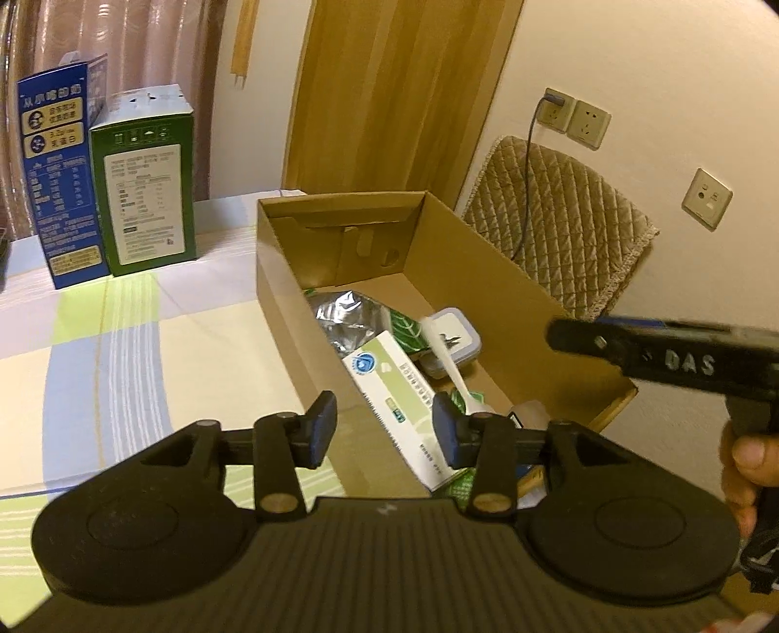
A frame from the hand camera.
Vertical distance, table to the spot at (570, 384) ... 3.4in
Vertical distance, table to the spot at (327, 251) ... 2.4in
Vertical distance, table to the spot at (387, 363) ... 3.8in
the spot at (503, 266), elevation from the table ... 5.0in
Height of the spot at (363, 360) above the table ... 3.5in
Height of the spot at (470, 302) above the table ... 2.3in
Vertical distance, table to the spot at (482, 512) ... 9.2in
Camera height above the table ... 11.6in
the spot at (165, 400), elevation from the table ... 0.0in
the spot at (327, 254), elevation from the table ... 2.2in
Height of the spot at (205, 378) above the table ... 0.0in
